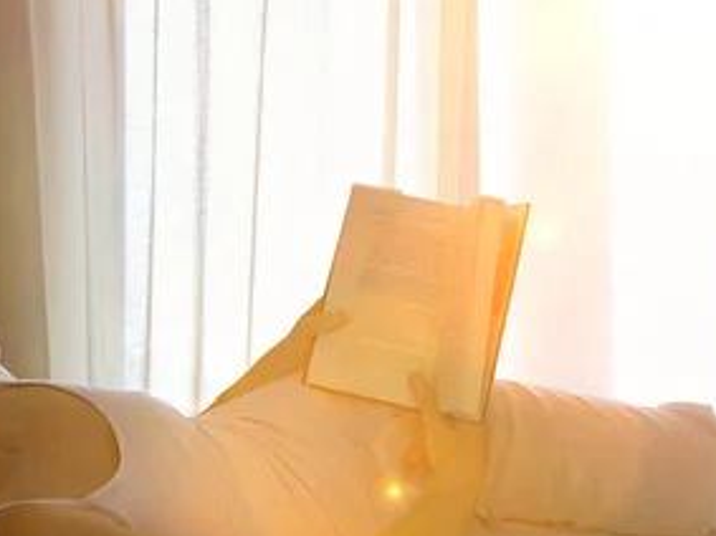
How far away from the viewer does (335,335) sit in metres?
1.84

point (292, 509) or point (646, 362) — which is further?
point (646, 362)

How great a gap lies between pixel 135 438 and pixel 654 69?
176 centimetres

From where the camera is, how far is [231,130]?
2.97 metres

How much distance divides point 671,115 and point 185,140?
951 mm

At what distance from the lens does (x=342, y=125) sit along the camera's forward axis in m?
3.00

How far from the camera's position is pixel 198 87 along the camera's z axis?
9.70 feet

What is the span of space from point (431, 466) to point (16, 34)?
4.64 feet

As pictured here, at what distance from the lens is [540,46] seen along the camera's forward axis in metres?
3.08

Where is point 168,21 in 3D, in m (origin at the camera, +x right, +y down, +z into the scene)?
(-0.36, -0.46, 2.96)

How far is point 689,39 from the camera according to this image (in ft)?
10.2

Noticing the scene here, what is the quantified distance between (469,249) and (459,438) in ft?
0.69

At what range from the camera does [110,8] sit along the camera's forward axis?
9.56ft

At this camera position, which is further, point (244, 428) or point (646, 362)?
point (646, 362)

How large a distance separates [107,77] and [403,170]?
0.59 metres

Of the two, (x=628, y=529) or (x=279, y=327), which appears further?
(x=279, y=327)

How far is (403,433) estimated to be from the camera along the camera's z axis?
5.96 feet

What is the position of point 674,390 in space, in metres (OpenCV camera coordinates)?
(0.62, 0.24, 3.12)

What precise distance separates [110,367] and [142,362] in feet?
0.22

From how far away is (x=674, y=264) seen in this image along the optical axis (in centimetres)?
310

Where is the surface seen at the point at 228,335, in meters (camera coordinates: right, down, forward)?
(-0.24, 0.13, 2.97)
